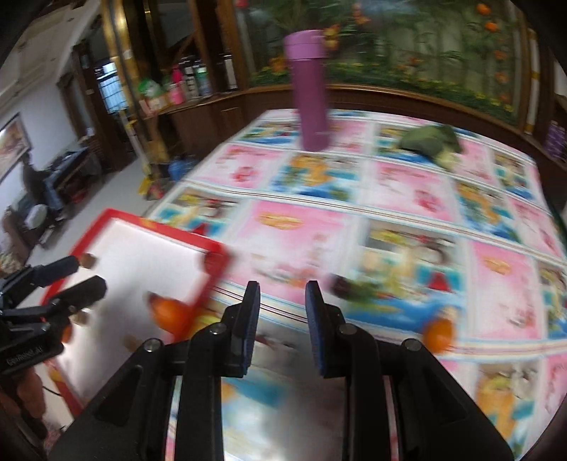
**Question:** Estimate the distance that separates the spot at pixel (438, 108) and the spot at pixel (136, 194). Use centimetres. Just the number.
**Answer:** 268.4

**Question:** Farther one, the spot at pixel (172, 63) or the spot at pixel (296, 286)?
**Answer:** spot at pixel (172, 63)

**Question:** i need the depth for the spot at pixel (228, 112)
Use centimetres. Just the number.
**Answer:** 125.3

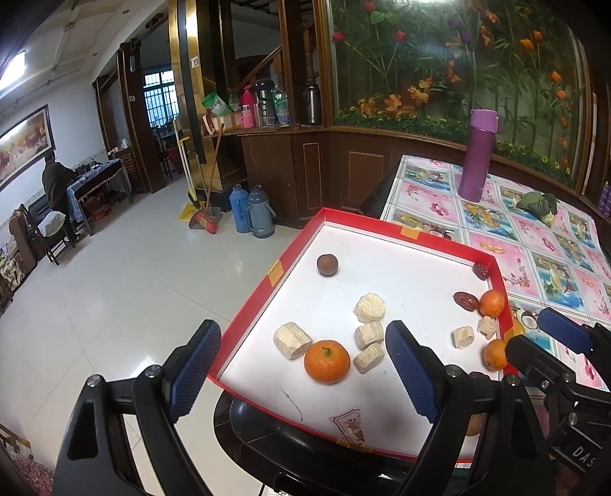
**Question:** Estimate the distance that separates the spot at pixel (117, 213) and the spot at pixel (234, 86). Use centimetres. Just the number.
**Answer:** 231.6

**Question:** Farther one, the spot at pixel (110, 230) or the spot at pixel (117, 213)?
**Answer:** spot at pixel (117, 213)

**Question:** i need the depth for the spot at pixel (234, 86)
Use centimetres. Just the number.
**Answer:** 159.4

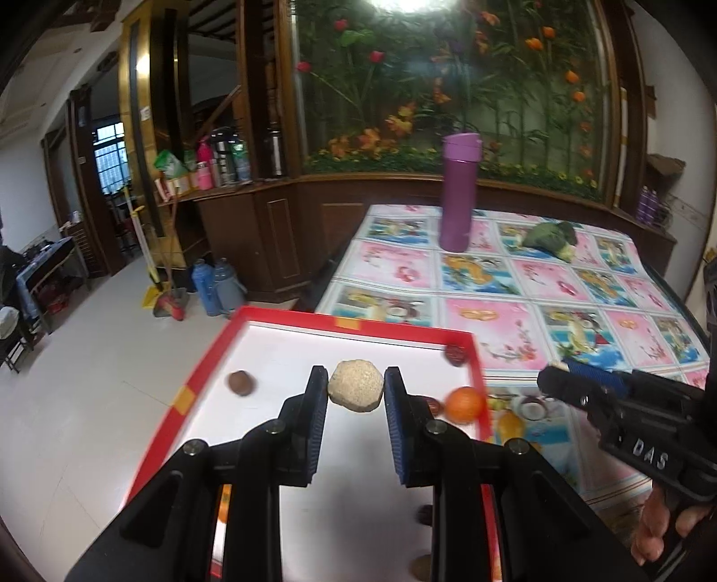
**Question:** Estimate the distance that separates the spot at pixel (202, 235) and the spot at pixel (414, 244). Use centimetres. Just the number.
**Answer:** 188.7

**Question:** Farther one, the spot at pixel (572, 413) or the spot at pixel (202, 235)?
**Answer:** spot at pixel (202, 235)

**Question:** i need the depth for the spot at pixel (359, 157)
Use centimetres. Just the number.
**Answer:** 126.9

